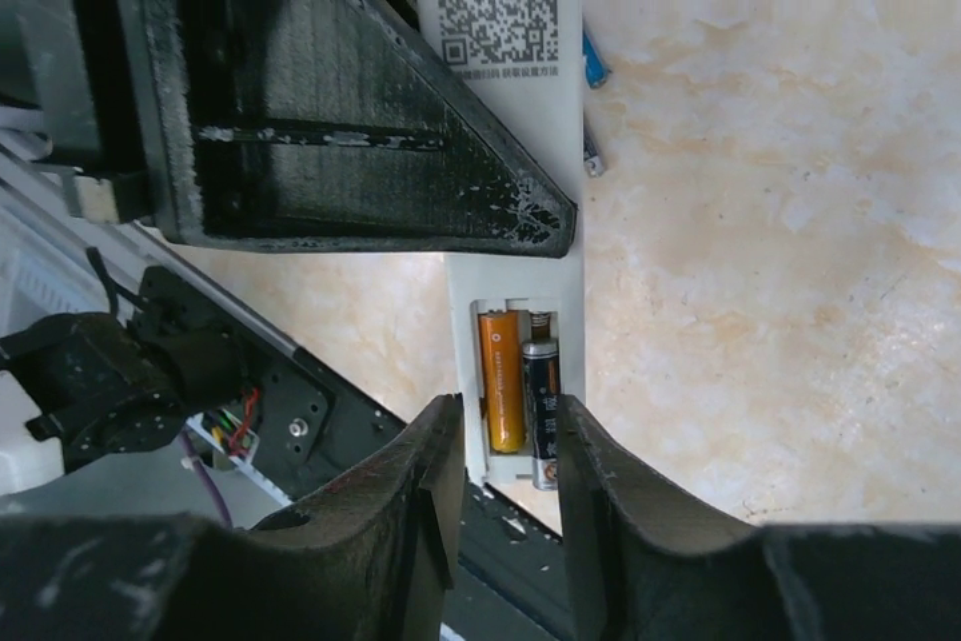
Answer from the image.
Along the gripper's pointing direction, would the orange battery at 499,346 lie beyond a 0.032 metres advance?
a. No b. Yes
a
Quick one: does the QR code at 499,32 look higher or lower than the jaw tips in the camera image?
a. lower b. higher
b
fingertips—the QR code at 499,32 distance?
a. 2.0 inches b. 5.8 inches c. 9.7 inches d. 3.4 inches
d
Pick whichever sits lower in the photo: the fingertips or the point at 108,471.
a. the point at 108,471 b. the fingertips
a
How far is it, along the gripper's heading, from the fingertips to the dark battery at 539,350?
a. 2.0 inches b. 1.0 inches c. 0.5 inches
c
